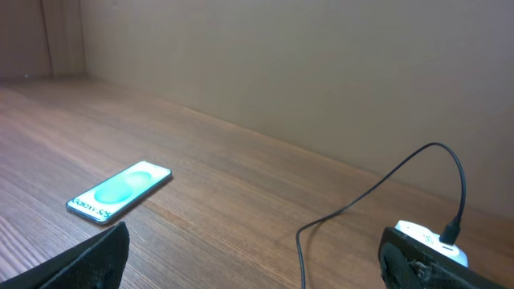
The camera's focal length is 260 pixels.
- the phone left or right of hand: left
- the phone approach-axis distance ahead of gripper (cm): 22
